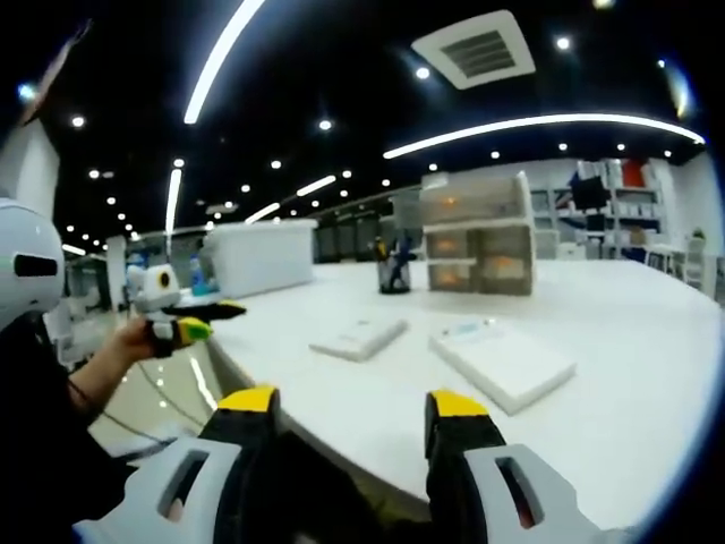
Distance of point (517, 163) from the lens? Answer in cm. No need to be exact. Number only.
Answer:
386
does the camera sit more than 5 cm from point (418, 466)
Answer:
yes
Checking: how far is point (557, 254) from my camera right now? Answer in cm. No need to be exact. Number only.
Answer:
146
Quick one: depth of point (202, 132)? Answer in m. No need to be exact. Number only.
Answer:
2.38
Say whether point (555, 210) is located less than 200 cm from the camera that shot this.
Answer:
no
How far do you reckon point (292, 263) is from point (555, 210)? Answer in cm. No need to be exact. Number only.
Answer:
497
